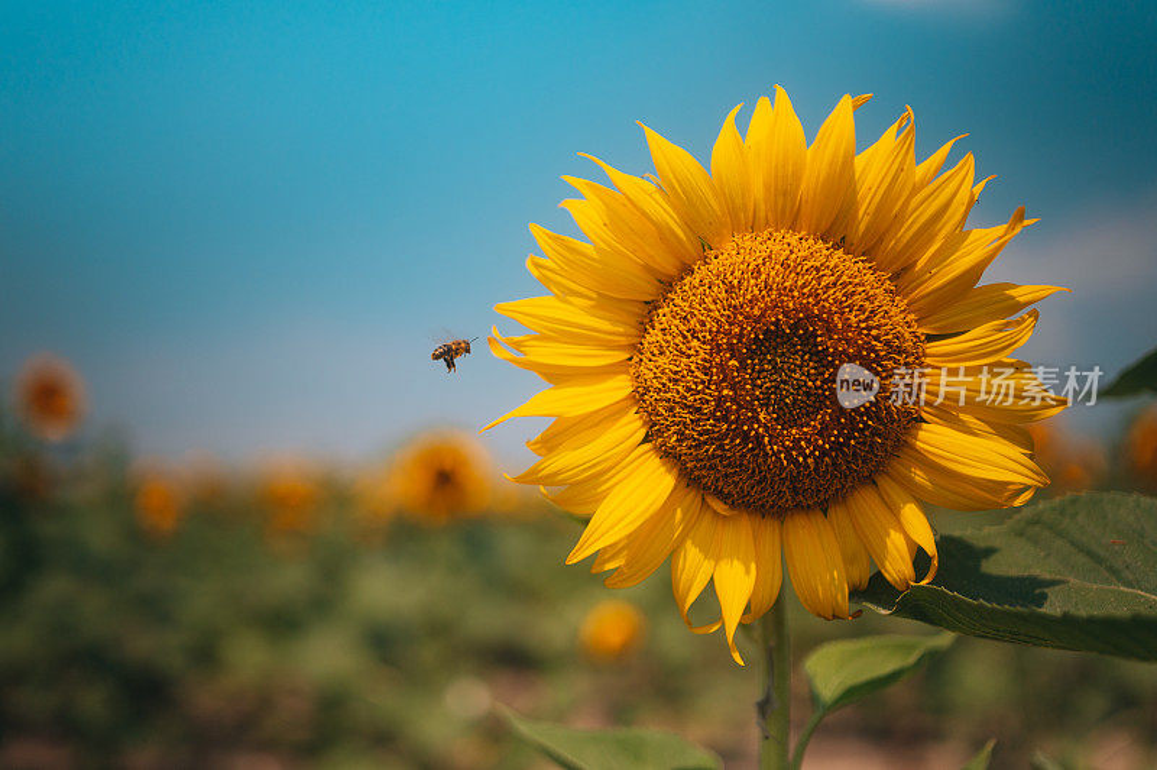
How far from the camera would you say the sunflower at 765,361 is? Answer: 29.6 centimetres.
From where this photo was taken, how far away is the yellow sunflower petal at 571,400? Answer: 29.1 centimetres.
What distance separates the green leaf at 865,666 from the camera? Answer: 31.4 centimetres.
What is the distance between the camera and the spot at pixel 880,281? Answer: 29.7 centimetres.
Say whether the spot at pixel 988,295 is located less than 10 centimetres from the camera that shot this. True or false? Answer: False.
